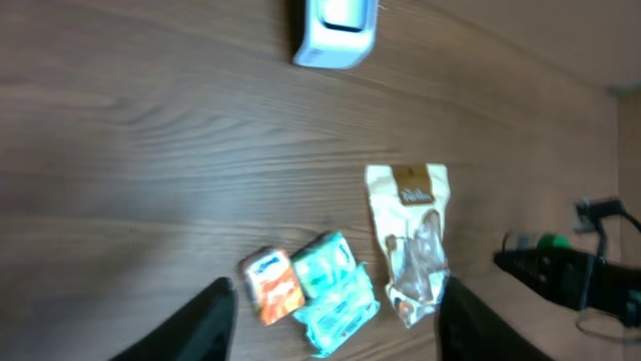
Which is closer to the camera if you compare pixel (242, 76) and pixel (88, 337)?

pixel (88, 337)

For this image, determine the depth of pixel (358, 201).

about 18.2 in

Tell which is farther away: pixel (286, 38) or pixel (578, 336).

pixel (578, 336)

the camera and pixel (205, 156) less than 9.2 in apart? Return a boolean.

false

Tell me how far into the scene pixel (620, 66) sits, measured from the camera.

about 35.8 in

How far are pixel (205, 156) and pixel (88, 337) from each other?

about 8.2 in

